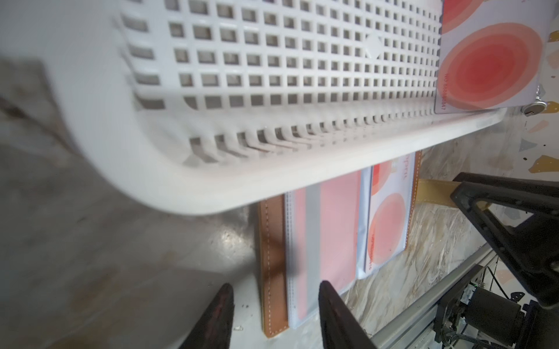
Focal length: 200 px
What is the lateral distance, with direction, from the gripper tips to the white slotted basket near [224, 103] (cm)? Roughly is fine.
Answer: 2 centimetres left.
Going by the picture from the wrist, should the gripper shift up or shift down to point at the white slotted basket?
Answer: Up.
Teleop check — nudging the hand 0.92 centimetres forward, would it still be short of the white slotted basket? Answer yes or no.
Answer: Yes.
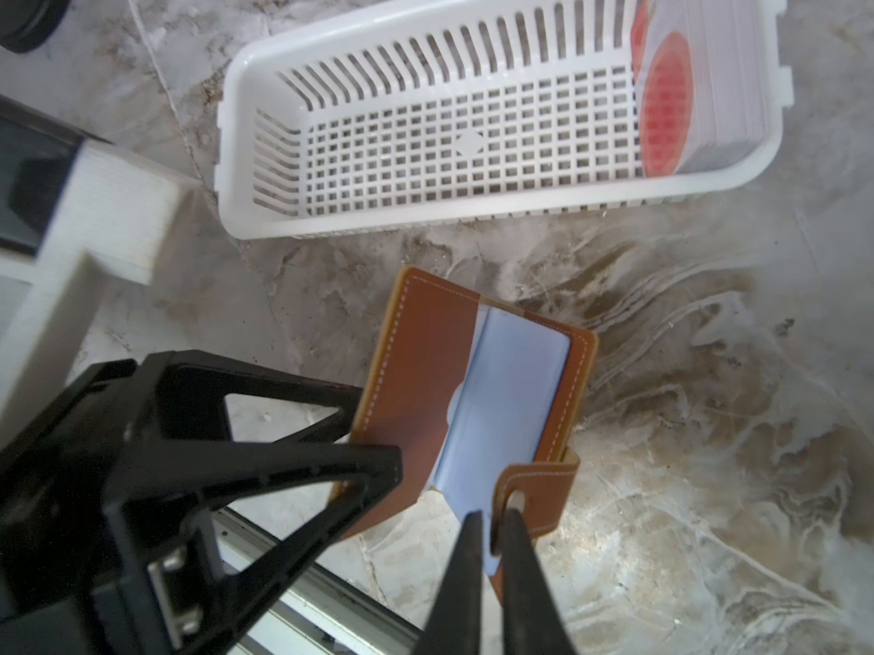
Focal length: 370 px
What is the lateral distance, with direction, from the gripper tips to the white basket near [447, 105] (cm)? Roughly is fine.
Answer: 2 centimetres left.
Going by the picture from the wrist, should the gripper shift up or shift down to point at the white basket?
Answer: Up.
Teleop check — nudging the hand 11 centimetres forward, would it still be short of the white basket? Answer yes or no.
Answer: Yes.
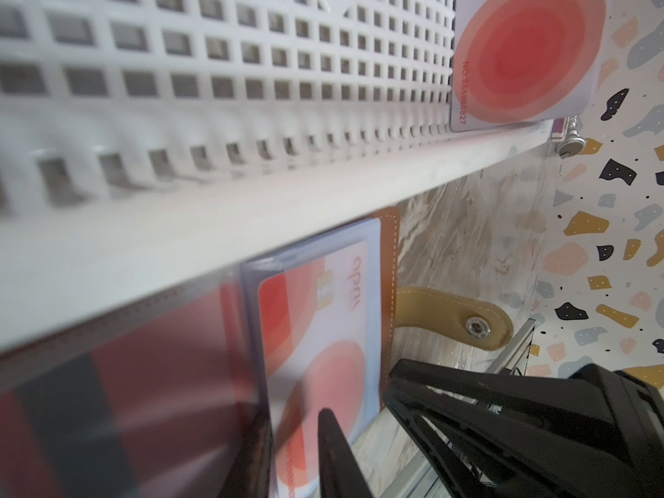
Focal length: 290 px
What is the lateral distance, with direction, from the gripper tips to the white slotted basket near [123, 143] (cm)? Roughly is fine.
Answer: 3 centimetres left.
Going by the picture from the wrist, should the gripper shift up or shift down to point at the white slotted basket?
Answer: Up.
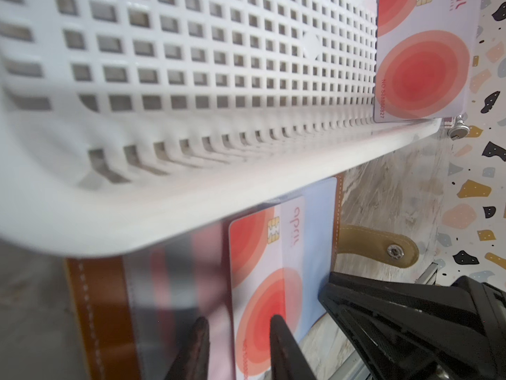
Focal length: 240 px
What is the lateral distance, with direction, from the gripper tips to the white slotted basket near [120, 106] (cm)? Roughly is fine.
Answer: 4 centimetres left.
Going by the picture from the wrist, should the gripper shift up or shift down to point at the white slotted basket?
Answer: Up.
